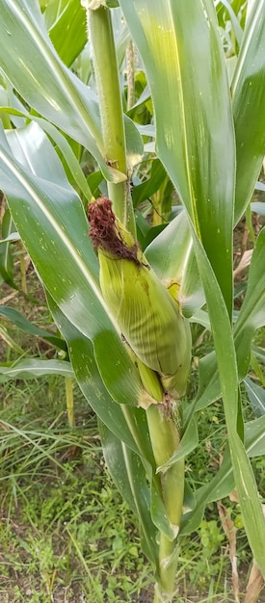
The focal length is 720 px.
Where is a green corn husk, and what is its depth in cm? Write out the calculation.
Pixel: (141, 300)
Edge pixels: (92, 203), (183, 392)
Size in pixels = sqrt((183 - 92)^2 + (392 - 203)^2) = 210 px
True size ≈ 22.0 cm
Distance = focal length * true size / size in pixels = 720 * 22.0 / 210 = 75.4 cm
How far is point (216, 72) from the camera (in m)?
0.701
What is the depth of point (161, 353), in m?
0.830
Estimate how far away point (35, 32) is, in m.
0.813
